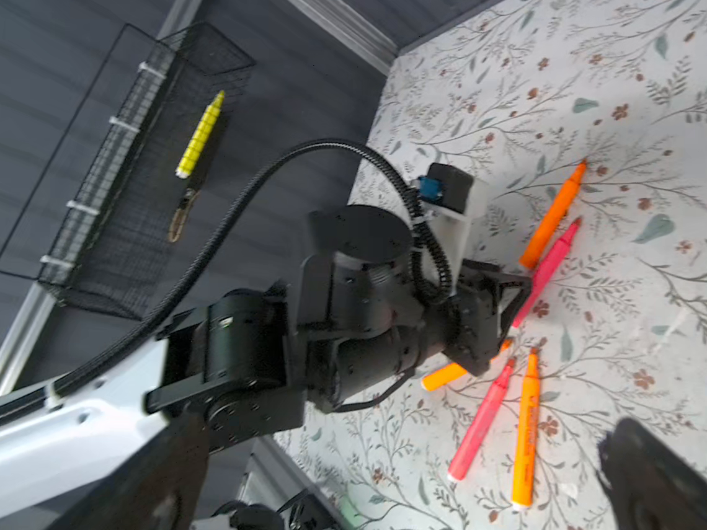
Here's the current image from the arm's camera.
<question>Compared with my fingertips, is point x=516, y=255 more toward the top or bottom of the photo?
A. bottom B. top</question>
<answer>B</answer>
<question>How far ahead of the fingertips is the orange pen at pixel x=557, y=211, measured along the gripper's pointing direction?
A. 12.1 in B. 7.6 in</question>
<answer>A</answer>
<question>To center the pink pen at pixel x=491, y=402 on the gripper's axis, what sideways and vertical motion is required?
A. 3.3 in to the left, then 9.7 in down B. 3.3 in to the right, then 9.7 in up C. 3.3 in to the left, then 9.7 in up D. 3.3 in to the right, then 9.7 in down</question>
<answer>D</answer>
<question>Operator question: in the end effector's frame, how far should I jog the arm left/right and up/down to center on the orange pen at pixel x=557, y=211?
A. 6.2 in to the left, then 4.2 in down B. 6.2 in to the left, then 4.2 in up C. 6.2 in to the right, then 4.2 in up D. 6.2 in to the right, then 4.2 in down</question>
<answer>D</answer>
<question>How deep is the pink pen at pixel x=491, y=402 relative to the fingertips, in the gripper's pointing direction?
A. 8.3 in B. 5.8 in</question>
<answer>A</answer>
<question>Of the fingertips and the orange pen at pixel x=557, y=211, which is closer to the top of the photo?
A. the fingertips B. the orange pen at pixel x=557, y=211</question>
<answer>B</answer>
